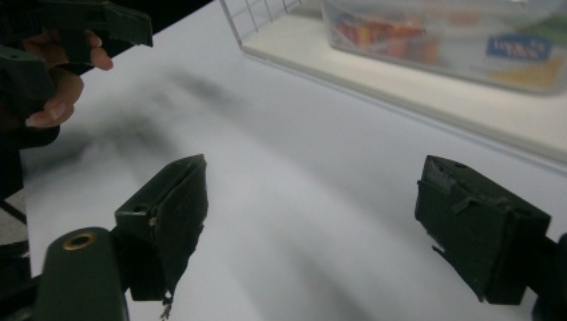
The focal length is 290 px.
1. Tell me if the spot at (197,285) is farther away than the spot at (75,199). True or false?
false
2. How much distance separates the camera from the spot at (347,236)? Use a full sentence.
The spot at (347,236) is at a depth of 165 mm.
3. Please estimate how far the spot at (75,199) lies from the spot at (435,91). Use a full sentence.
The vector from the spot at (75,199) to the spot at (435,91) has a length of 305 mm.
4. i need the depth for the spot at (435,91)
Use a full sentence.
The distance from the camera to the spot at (435,91) comes out to 206 mm.
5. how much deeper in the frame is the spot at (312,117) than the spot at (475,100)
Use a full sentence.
With the spot at (475,100) set to zero depth, the spot at (312,117) sits at 52 mm.
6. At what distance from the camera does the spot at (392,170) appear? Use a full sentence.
The depth of the spot at (392,170) is 186 mm.
